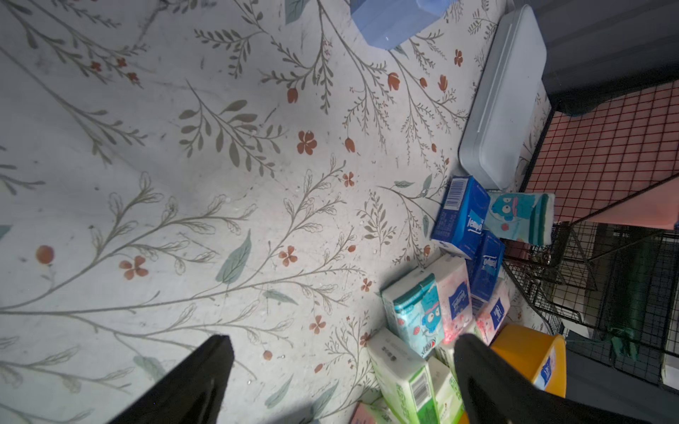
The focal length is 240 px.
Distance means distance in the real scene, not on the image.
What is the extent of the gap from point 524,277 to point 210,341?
489 millimetres

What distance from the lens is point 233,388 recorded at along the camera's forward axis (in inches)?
6.38

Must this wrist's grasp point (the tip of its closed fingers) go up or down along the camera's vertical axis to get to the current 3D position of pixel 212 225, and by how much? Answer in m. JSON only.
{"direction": "up", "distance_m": 0.043}

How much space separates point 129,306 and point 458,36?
36.0 cm

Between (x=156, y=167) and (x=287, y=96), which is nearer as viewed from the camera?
(x=156, y=167)

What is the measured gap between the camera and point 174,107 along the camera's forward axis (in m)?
0.131

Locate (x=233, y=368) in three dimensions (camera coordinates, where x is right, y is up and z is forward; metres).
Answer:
(-0.071, -0.100, 0.161)

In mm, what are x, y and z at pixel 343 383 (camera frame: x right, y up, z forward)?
(5, -146, 215)

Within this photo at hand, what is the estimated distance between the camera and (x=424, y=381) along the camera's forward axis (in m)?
0.192

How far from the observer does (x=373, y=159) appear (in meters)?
0.212

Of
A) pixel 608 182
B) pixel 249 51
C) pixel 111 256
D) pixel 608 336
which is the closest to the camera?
pixel 111 256

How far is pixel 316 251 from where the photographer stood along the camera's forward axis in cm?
18.8

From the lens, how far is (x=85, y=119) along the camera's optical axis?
113 mm

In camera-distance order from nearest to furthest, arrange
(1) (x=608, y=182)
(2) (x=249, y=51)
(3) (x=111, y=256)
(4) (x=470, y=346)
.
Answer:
(4) (x=470, y=346) < (3) (x=111, y=256) < (2) (x=249, y=51) < (1) (x=608, y=182)

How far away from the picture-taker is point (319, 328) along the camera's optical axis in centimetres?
19.6

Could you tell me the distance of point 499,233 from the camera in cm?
29.3

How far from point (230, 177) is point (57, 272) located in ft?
0.292

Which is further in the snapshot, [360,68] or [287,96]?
[360,68]

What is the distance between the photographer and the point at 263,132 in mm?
159

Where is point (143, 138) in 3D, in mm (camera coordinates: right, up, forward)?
(-103, 36, 126)

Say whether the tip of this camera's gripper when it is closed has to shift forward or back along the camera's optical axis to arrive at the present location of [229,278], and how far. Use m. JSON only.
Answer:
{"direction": "forward", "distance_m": 0.060}

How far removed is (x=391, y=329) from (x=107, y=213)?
9.17 inches

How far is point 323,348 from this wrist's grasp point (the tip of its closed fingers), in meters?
0.120

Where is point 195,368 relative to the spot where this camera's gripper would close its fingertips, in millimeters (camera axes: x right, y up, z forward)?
(-46, 3, -19)

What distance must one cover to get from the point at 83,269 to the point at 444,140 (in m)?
0.301

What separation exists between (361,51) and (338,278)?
0.178 m

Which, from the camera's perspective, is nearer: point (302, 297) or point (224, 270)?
point (224, 270)
